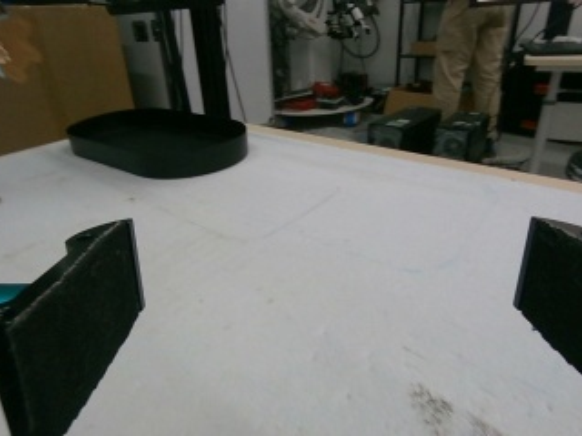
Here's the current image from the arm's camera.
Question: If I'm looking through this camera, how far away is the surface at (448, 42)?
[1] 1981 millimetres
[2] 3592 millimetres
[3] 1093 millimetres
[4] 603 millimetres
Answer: [1] 1981 millimetres

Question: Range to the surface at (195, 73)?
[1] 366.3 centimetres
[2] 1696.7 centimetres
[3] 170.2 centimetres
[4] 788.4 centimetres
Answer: [3] 170.2 centimetres

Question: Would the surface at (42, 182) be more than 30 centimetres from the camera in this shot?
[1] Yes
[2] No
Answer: [1] Yes

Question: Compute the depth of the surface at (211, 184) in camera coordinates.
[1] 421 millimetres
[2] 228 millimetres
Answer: [1] 421 millimetres

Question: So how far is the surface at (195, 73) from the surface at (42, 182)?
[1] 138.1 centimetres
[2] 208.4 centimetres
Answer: [1] 138.1 centimetres

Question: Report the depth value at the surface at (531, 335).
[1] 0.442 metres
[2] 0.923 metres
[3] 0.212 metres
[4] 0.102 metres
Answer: [3] 0.212 metres

